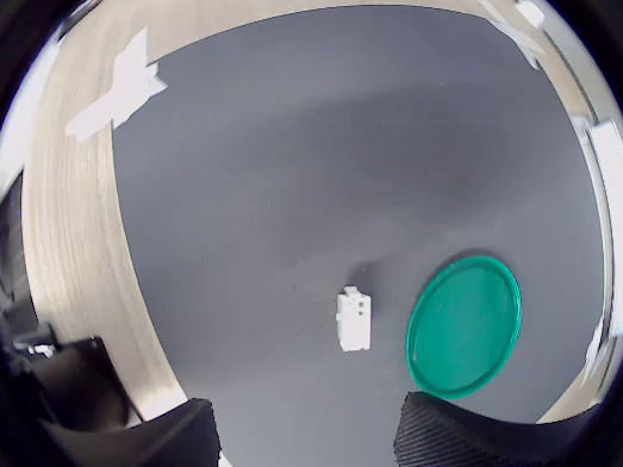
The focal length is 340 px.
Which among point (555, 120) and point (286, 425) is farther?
point (555, 120)

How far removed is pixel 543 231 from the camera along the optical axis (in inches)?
7.18

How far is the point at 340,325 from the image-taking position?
16.0cm

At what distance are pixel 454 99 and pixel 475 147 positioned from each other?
0.114ft

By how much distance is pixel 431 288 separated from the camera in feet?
0.551

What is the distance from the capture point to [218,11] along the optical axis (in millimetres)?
174

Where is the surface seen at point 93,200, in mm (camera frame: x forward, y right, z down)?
(158, -134, -20)

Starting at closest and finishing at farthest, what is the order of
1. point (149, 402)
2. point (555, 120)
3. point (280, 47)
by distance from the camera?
point (149, 402), point (280, 47), point (555, 120)

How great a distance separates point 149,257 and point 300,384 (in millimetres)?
104

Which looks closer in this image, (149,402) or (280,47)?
(149,402)

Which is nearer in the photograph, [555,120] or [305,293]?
[305,293]

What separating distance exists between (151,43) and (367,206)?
0.635 ft

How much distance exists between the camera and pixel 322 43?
0.177 meters

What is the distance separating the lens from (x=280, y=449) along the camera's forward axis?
15.7 centimetres

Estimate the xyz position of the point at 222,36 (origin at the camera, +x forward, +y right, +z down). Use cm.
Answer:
(17.2, -6.0, -13.0)

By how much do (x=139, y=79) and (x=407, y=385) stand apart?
0.255 metres

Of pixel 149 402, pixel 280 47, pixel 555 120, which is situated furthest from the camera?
pixel 555 120

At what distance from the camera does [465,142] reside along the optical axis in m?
0.180

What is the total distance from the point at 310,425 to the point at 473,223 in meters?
0.150

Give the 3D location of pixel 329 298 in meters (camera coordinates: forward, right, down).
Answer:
(0.166, 0.009, 0.032)

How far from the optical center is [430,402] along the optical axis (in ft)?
0.225

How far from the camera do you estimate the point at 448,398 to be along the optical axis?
16.3cm

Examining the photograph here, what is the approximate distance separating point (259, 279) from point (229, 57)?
13.3 cm
